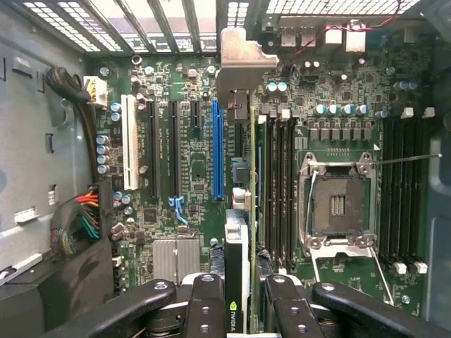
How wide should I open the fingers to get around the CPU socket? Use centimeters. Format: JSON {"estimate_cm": 7.9}
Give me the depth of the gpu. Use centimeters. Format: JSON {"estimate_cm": 12.6}
